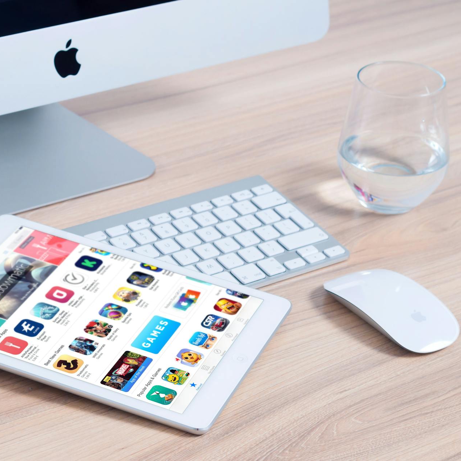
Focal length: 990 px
Q: What's the camera's distance to the white tablet?
Options: 13.5 cm | 29.0 cm | 62.5 cm | 134.5 cm
A: 62.5 cm
Q: What's the distance to the white apple keyboard from the camera position?
Options: 20.1 cm | 70.7 cm | 30.5 cm | 46.4 cm
A: 70.7 cm
Q: Please give distance of the glass rim seen at column 402, row 95 from the glass of water seen at column 395, row 136.
Options: 7.2 cm | 3.4 cm
A: 3.4 cm
